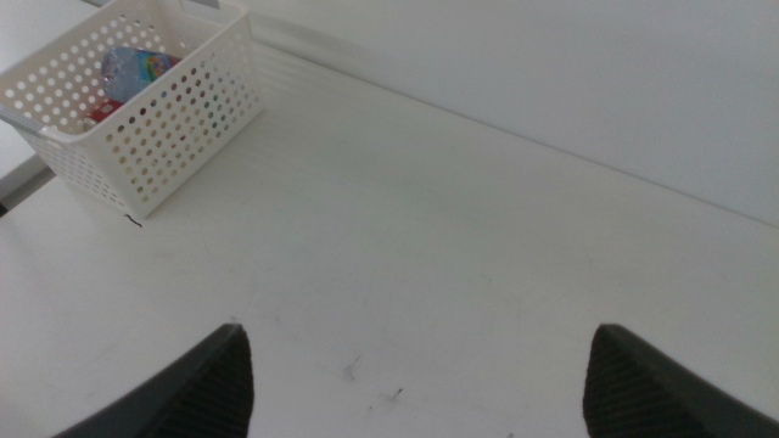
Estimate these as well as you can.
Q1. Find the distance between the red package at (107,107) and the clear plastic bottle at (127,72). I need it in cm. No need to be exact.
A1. Somewhere around 7 cm.

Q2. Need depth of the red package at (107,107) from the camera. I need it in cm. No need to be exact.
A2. Maybe 71 cm.

